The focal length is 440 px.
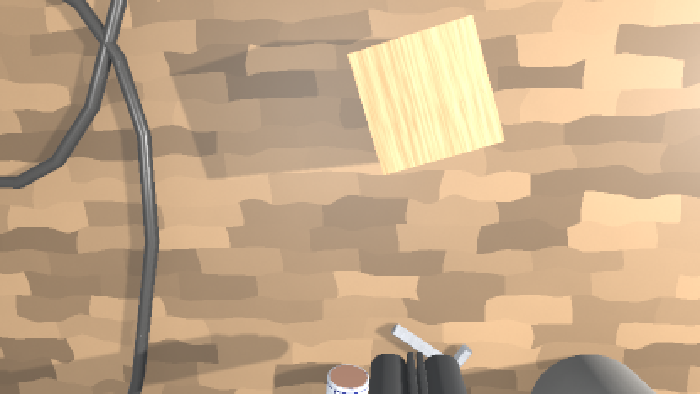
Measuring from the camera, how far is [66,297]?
22.0cm

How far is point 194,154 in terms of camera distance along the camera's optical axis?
19.7 centimetres

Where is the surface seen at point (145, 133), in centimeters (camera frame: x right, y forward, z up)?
(-8.6, 19.4, 2.7)

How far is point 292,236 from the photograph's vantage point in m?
0.198

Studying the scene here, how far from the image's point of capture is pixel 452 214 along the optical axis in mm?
186

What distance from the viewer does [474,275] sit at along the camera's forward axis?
0.189 metres

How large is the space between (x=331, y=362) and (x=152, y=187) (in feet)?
0.366

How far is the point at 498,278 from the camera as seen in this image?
0.617 feet

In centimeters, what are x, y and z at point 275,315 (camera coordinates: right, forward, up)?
(-3.3, 20.6, -5.4)

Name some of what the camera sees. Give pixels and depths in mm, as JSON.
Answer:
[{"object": "hex key", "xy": [429, 349], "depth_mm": 194}, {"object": "cube", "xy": [427, 95], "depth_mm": 139}]

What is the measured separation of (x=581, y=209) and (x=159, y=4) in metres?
0.194

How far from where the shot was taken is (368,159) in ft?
0.612

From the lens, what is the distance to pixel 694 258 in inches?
6.88
